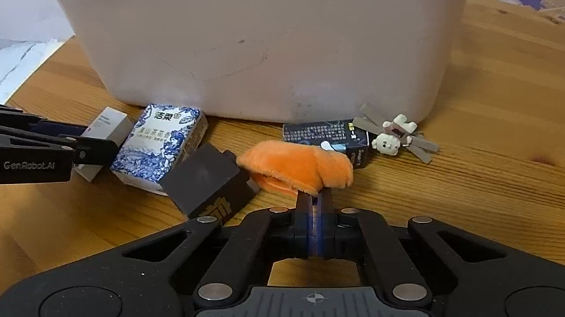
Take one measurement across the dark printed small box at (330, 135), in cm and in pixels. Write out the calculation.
Physical size ≈ 4.7 cm
Opposite edges: (299, 123), (369, 150)
Size in pixels = √((369 - 299)² + (150 - 123)²) = 75 px
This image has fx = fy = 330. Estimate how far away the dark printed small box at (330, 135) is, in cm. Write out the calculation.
Distance = focal length × physical size / size in pixels = 330 × 4.7 / 75 = 20.7 cm
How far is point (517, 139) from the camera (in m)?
0.22
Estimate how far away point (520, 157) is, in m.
0.21
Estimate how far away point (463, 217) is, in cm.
18.0
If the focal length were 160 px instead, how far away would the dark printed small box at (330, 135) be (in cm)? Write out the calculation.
Distance = focal length × physical size / size in pixels = 160 × 4.7 / 75 = 10.0 cm
